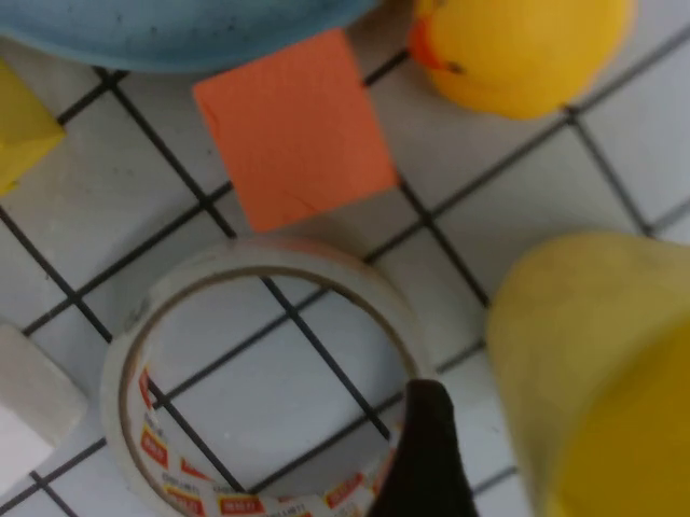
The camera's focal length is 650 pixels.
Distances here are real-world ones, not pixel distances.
The straight-line distance between point (660, 153) and point (541, 99) is 2.0 in.
The straight-line distance between point (494, 479) and point (125, 129) is 6.1 in.
The straight-line distance between point (395, 480) and point (428, 493) is 0.2 in.
From the camera's viewpoint, the farther of point (428, 493) and point (541, 99) is point (541, 99).
Point (494, 479) has a depth from the camera of 8.3 in.
The camera sees point (395, 480) at a depth of 3.2 in.
By my estimate, point (91, 261) is 7.8 in from the camera.
